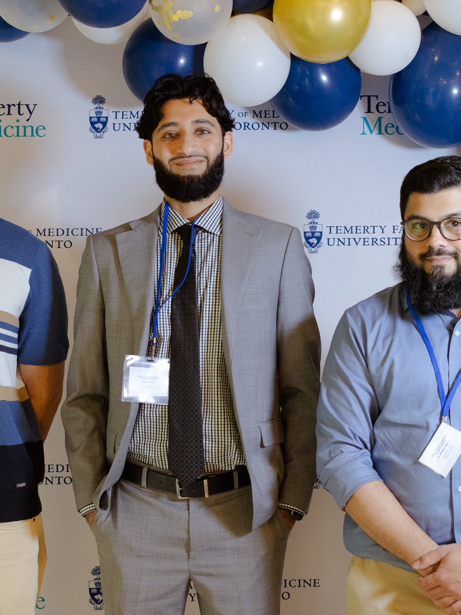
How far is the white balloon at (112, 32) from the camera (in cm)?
251.0
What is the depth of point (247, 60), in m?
2.350
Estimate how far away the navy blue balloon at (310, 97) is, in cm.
244.3
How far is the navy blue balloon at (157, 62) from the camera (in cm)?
242.4
